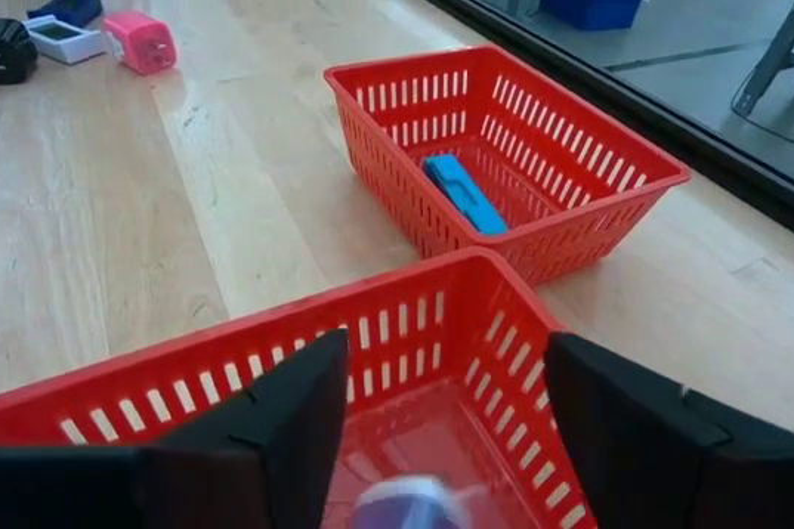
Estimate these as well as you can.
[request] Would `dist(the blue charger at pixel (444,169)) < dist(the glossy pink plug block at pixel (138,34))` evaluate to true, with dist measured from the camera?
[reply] Yes
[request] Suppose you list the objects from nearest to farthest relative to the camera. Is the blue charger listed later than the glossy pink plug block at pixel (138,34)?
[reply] No
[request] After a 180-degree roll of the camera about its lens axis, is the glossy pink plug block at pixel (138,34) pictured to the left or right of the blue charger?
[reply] Right
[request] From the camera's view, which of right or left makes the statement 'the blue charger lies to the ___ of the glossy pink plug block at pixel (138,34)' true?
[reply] Right
